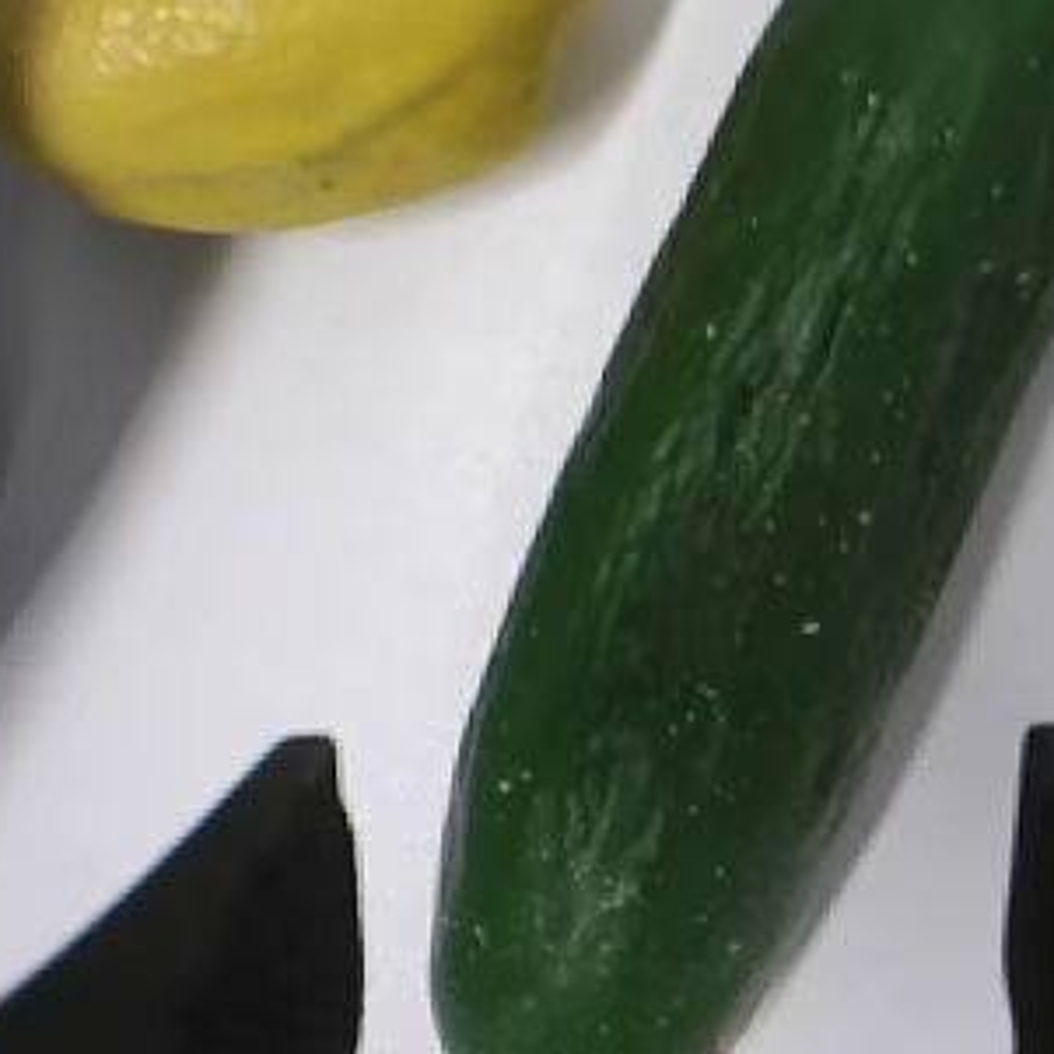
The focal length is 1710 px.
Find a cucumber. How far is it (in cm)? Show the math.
Pixel: (940, 131)
Edge pixels: (639, 302), (994, 461)
Size in the image = sqrt((994 - 639)^2 + (461 - 302)^2) = 389 px
True size: about 4.0 cm
Distance from the camera = focal length * true size / size in the image = 1710 * 4.0 / 389 = 17.6 cm
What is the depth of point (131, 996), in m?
0.084
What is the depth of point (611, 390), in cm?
18.3
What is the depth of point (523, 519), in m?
0.218
